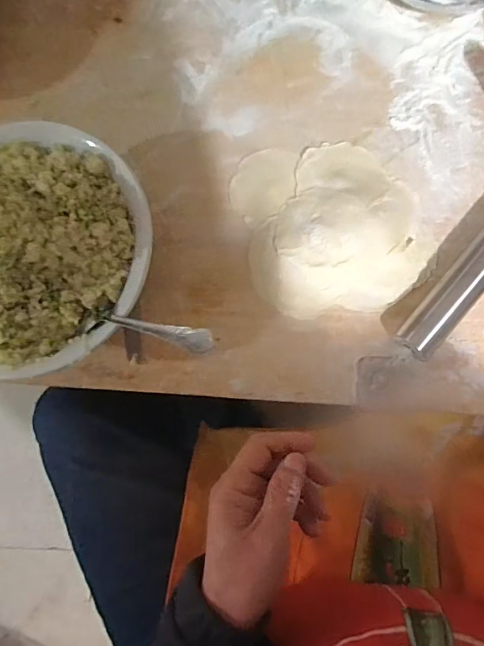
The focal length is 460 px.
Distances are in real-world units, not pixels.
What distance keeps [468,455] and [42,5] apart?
2.155ft

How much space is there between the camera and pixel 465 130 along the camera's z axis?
0.442 m

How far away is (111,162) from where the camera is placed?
0.412 metres

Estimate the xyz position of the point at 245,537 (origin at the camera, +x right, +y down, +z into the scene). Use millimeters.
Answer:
(4, 138, 293)

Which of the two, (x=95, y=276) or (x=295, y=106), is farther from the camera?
(x=295, y=106)

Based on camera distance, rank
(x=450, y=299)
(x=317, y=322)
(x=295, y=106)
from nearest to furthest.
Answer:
(x=450, y=299), (x=317, y=322), (x=295, y=106)

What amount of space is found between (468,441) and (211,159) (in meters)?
0.386

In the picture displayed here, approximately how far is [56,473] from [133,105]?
0.394 metres

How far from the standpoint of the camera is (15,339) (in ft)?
1.318

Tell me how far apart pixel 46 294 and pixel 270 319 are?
0.193 metres

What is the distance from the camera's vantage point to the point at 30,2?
53.8 centimetres

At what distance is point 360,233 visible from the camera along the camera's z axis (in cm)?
41.4

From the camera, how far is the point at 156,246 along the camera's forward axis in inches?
18.25

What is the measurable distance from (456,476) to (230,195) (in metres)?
0.356

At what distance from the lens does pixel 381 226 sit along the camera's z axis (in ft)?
1.366

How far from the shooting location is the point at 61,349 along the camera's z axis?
39.6cm

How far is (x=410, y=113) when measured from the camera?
1.485 ft

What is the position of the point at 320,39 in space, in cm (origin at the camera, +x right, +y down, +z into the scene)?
(8.4, -29.4, 48.2)

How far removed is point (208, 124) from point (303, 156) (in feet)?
0.346

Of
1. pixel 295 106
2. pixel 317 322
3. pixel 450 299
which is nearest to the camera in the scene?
pixel 450 299

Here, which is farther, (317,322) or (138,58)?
(138,58)

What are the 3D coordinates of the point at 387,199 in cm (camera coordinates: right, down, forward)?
(14.0, -11.6, 42.9)

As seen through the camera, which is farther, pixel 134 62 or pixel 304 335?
pixel 134 62
